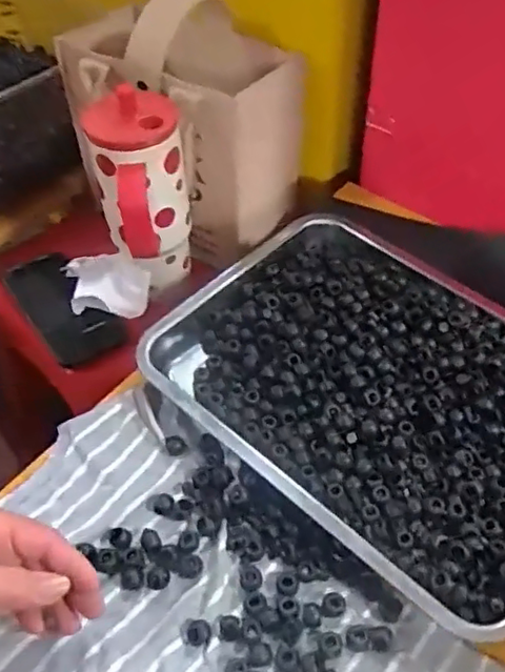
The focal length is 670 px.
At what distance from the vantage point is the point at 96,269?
0.733 meters

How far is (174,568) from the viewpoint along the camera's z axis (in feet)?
1.533

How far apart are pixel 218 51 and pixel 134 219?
24.6 cm

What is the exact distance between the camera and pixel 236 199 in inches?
27.44

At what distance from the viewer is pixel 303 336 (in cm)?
56.3

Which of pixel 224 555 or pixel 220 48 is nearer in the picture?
pixel 224 555

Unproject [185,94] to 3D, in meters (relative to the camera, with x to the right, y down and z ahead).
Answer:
(-0.061, -0.223, 0.607)

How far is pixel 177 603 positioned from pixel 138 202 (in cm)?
32.3

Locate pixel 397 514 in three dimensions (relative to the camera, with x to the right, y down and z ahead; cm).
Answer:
(10.5, 12.9, 48.3)

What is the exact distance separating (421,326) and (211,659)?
0.297 m

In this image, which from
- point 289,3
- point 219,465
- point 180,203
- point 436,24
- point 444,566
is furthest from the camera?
point 289,3

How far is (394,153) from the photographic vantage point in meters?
0.701

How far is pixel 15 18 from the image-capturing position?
0.929 metres

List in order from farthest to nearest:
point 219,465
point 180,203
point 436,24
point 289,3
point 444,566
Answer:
point 289,3
point 180,203
point 436,24
point 219,465
point 444,566

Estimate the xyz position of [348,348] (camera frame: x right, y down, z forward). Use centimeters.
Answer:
(8.0, 1.0, 55.2)

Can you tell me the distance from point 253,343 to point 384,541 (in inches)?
7.47

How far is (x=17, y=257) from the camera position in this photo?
770mm

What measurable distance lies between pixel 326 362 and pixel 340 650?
21.4 cm

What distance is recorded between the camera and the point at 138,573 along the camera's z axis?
1.529 ft

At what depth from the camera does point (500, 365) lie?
53.7 centimetres

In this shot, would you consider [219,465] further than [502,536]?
Yes

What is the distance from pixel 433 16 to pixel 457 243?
0.215m

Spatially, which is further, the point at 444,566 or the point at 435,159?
the point at 435,159
